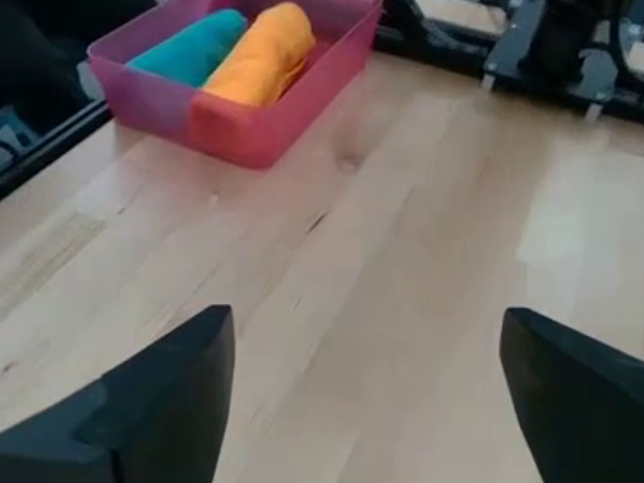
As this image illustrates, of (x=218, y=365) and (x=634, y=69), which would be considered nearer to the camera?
(x=218, y=365)

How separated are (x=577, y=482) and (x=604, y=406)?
0.01m

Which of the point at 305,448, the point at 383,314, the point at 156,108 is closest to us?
the point at 305,448

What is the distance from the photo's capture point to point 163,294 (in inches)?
15.60

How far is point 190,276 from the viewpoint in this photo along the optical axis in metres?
0.41

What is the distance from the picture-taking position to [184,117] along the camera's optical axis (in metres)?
0.49

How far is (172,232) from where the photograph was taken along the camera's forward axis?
440 mm

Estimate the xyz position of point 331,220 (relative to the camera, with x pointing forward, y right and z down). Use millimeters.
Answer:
(464, 7, -17)

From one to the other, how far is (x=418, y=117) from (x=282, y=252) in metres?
0.24

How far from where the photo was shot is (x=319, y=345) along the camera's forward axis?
376 mm

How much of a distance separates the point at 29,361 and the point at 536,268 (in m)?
0.36

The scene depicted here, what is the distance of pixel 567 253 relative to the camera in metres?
0.46

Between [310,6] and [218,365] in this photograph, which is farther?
[310,6]

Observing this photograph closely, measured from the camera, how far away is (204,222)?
45.1 cm

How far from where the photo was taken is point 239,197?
18.73 inches

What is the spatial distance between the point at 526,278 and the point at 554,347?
1.201 feet

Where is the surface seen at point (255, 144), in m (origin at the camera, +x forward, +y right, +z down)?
(0.484, -0.057, -0.082)

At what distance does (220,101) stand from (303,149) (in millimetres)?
99

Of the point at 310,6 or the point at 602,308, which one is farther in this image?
the point at 310,6

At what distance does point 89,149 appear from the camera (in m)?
0.51

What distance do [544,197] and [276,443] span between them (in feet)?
1.05

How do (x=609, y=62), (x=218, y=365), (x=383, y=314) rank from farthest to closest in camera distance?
(x=609, y=62)
(x=383, y=314)
(x=218, y=365)

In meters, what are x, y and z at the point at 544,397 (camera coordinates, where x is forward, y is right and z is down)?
(0.090, 0.034, 0.024)
